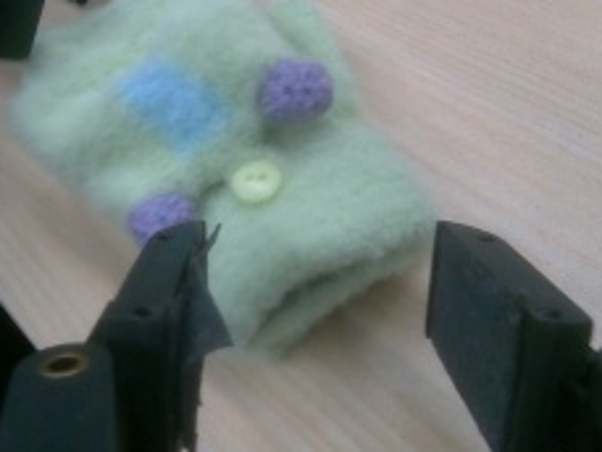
- Pixel x=579, y=345 to pixel x=584, y=392, how far, in centimeters?
- 0.6 cm
- How far away does pixel x=437, y=72 sit from the point where this was shot, in centimeters?
- 17.7 cm
- For this image, is pixel x=43, y=324 less than 20 cm away from the camera? True or false?
- True
- For this image, is the camera closer to pixel x=579, y=345 or not, when compared with pixel x=211, y=127? True or false?
- True
